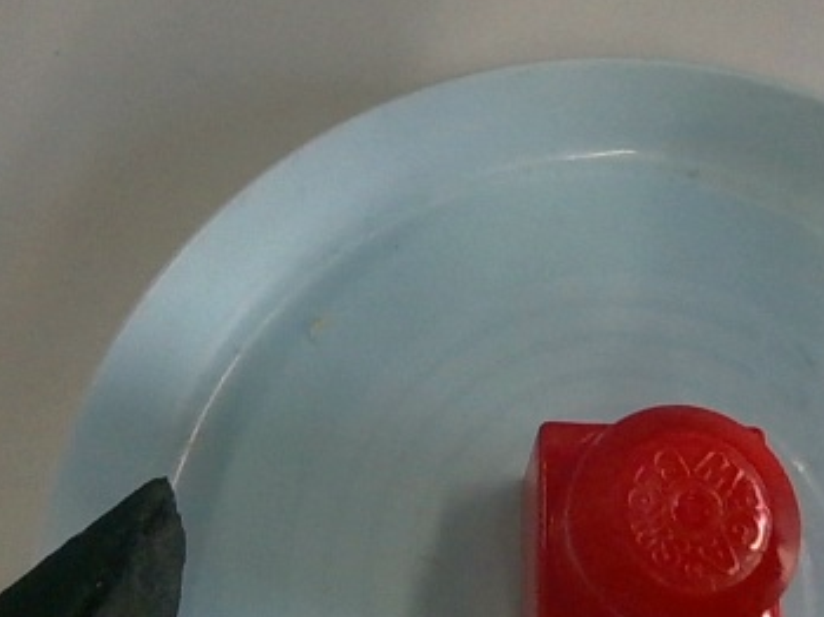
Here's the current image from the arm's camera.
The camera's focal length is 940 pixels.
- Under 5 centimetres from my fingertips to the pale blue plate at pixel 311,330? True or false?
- False
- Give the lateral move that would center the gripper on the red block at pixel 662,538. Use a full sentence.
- In the left-right direction, the red block at pixel 662,538 is displaced from the claw by 1.1 centimetres to the right.
